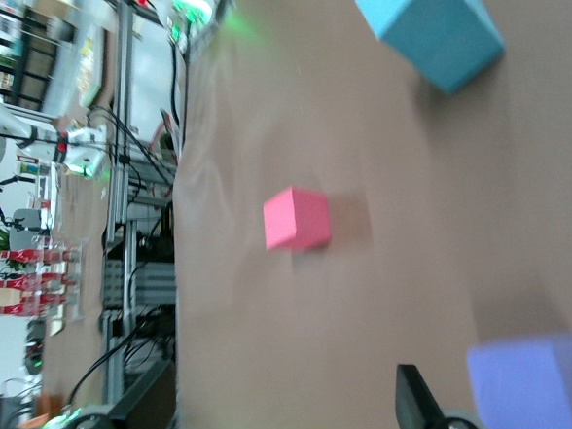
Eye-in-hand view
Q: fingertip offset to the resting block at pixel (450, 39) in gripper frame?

Right by 13.2 cm, up by 20.9 cm, forward by 18.4 cm.

